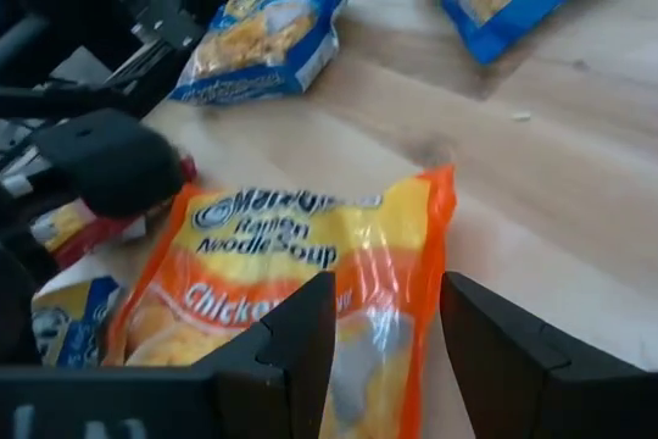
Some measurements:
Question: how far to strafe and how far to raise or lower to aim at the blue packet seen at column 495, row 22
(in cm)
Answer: right 5.7 centimeters, up 7.9 centimeters

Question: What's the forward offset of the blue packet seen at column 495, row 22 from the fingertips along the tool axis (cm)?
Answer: about 10.9 centimeters

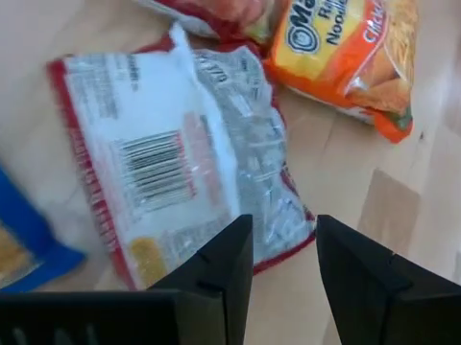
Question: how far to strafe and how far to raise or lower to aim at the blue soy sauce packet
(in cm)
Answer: left 11.0 centimeters, down 1.7 centimeters

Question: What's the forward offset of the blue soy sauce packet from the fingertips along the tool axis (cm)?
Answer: about 0.8 centimeters

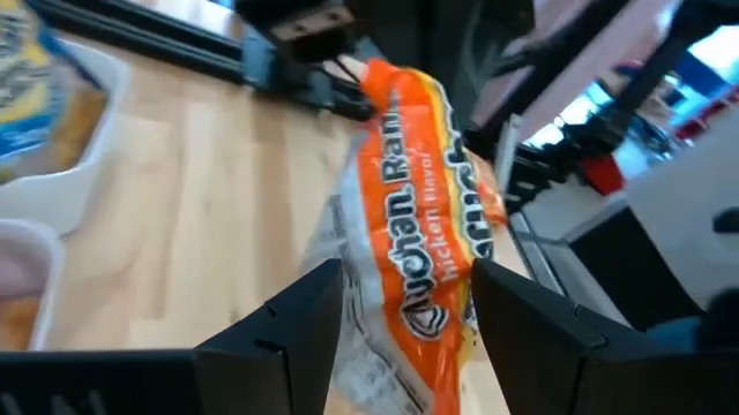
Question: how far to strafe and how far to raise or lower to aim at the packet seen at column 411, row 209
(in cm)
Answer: right 0.1 centimeters, up 1.9 centimeters

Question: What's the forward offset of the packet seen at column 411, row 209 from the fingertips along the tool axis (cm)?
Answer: about 0.6 centimeters

